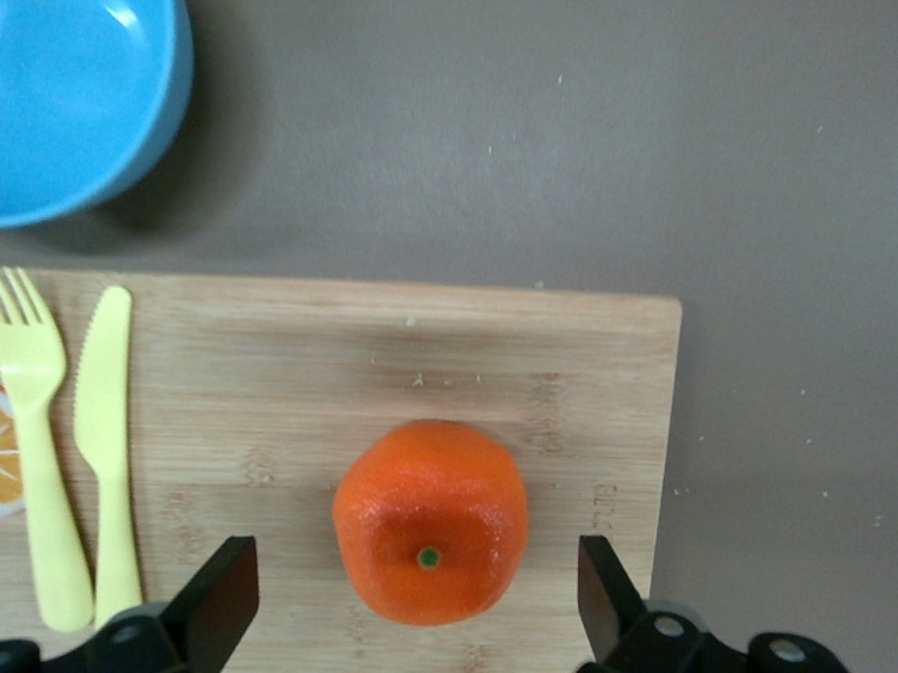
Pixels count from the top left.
Input: Would a small pan to the right move the wooden cutting board at (270, 379) closer to the edge of the picture?
1: no 2: yes
Output: 2
Input: Which side of centre, right or left, is the only one the part of the wooden cutting board at (270, 379) is present in?
1: left 2: right
Output: 1
